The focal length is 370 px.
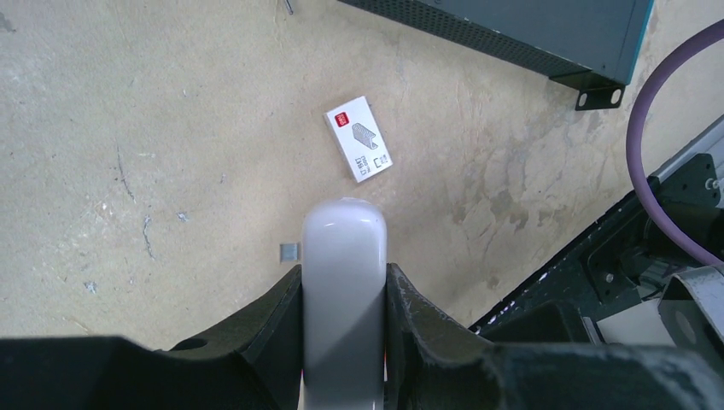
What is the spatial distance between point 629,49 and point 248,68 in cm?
29.7

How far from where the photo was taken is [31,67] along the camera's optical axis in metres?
0.20

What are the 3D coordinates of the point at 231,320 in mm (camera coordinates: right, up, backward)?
(-32, -27, -88)

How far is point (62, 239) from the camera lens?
224 mm

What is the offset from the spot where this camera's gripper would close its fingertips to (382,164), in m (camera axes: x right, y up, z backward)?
(0.018, 0.057, -0.121)

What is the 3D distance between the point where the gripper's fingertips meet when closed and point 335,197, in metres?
0.14

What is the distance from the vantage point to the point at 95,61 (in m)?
0.21

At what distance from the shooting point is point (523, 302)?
362mm

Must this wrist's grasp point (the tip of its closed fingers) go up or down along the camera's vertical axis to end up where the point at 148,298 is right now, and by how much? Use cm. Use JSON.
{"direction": "down", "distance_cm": 3.6}

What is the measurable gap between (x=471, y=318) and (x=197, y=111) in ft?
0.95

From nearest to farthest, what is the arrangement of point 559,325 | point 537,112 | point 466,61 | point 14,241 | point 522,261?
point 559,325
point 14,241
point 466,61
point 537,112
point 522,261

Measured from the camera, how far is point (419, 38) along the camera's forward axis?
276 mm

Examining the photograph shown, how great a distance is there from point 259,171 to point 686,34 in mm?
443

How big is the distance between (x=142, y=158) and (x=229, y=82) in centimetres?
7.3

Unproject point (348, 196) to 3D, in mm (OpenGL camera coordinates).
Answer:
(-14, 9, -282)

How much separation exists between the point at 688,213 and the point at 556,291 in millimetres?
146

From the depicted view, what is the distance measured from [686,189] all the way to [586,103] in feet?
0.60

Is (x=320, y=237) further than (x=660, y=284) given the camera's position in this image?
No

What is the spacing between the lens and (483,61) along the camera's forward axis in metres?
0.30

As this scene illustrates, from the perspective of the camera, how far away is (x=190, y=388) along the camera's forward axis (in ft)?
0.16

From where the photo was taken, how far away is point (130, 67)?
0.717 ft

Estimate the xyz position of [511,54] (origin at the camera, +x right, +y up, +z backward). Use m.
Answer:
(0.113, 0.120, -0.285)

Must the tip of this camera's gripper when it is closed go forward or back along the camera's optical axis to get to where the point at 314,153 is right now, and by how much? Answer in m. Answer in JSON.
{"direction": "forward", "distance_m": 0.119}

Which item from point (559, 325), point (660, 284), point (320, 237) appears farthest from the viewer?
point (660, 284)

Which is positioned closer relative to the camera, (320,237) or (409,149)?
(320,237)

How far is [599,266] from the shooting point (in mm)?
379
